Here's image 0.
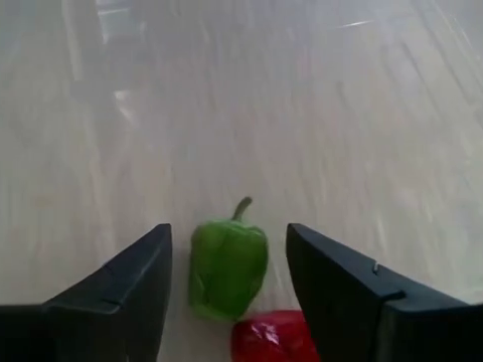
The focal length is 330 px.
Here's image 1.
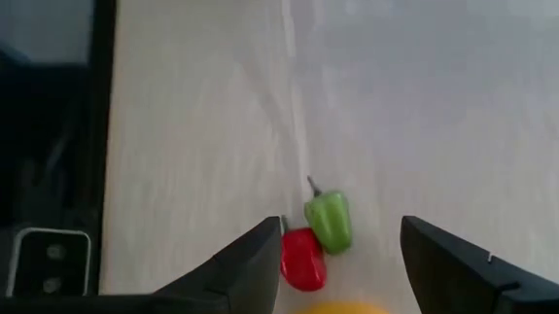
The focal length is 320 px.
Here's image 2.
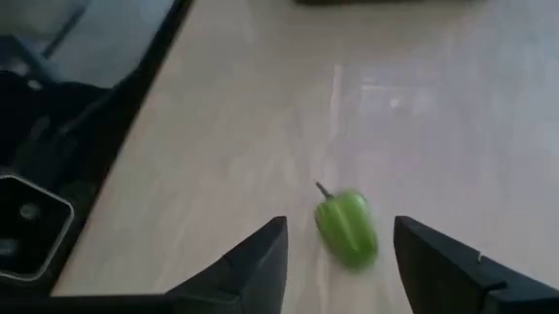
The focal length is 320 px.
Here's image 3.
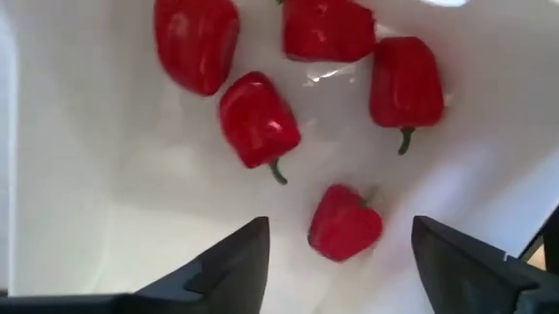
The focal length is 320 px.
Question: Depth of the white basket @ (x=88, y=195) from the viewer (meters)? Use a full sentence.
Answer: The scene depth at the white basket @ (x=88, y=195) is 0.149 metres.

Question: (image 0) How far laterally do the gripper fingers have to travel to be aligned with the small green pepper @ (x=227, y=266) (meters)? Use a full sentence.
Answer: Measured left/right from the fingertips, the small green pepper @ (x=227, y=266) sits 0.003 metres left.

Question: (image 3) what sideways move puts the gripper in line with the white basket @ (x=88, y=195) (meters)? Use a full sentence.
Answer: The side offset from the fingertips to the white basket @ (x=88, y=195) works out to 0.120 metres left.

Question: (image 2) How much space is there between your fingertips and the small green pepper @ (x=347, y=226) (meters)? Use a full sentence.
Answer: The gap between the jaw tips and the small green pepper @ (x=347, y=226) is about 0.037 metres.

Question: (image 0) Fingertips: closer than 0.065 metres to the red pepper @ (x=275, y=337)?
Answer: yes

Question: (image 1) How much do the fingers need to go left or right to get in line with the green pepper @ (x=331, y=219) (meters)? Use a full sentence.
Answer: Measured left/right from the fingertips, the green pepper @ (x=331, y=219) sits 0.003 metres left.

